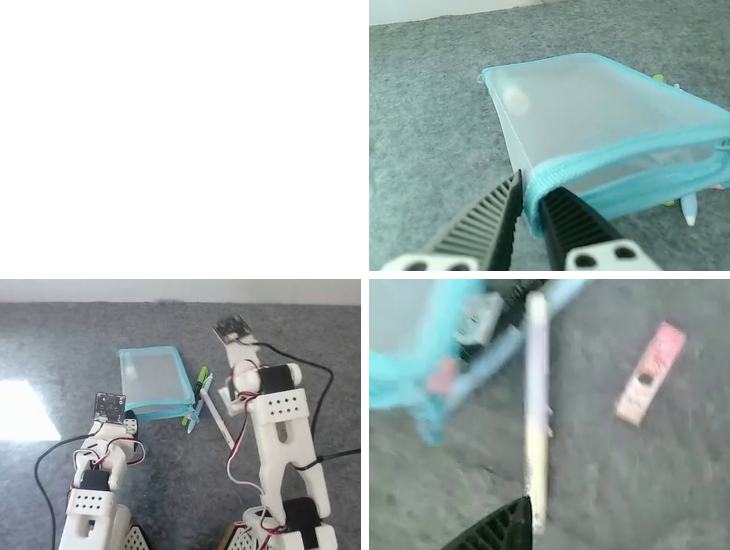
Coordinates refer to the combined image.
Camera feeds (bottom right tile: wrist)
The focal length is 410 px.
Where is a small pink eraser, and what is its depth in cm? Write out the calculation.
Position in the image: (651, 374)
Edge pixels: (624, 420), (675, 327)
Apparent span = sqrt((675 - 624)^2 + (420 - 327)^2) = 106 px
Physical span ≈ 6.2 cm
Distance = focal length * physical span / apparent span = 410 * 6.2 / 106 = 24.0 cm
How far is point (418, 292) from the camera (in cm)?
24.5
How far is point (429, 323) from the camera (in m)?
0.176
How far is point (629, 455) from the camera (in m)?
0.259
